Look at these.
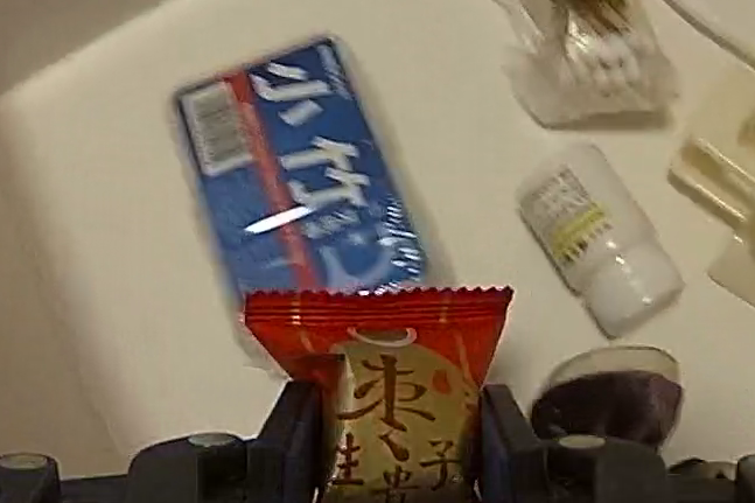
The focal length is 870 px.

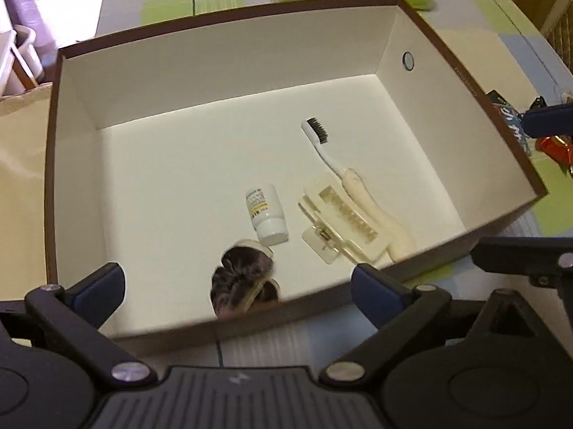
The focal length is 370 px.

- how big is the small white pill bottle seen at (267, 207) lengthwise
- 0.050 meters
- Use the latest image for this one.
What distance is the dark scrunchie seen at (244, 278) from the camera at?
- 0.261 meters
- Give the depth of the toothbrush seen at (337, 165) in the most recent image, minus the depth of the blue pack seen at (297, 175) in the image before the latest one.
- 0.121 meters
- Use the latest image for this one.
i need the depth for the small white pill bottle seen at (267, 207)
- 0.301 meters
